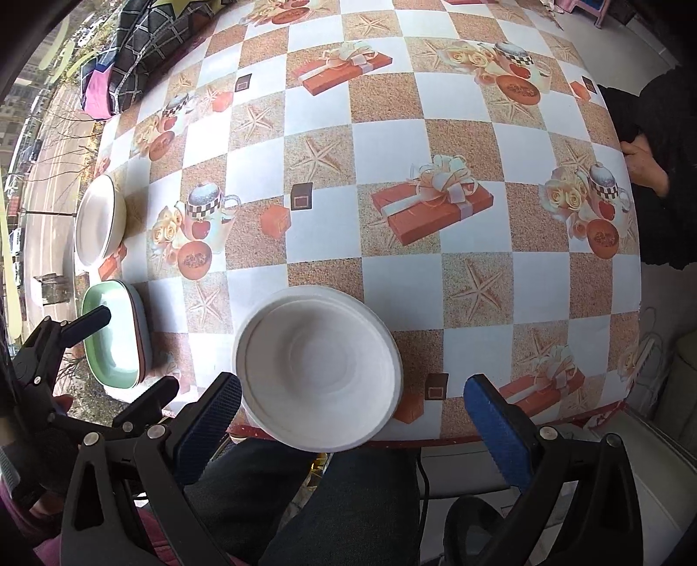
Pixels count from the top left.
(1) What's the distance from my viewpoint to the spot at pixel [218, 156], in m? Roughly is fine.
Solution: About 0.23 meters.
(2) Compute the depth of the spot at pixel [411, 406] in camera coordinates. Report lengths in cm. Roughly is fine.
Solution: About 24 centimeters.
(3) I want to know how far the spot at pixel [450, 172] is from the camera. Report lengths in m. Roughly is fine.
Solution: About 0.21 meters.
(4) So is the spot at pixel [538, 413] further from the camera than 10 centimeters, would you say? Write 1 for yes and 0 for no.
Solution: 1
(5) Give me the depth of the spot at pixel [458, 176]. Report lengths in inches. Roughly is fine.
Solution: About 8 inches.
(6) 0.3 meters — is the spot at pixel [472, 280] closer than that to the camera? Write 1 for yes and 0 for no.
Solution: 1
